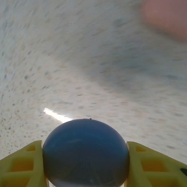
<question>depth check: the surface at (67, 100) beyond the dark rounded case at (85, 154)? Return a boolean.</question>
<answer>true</answer>
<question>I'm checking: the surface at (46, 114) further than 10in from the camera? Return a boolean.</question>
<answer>false</answer>
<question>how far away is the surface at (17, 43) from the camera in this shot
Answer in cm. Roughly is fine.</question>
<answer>17cm</answer>
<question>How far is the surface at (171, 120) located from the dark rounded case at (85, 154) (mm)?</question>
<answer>122mm</answer>
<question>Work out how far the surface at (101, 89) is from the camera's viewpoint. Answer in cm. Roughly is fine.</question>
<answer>16cm</answer>
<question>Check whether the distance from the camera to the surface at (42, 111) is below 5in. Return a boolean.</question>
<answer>false</answer>
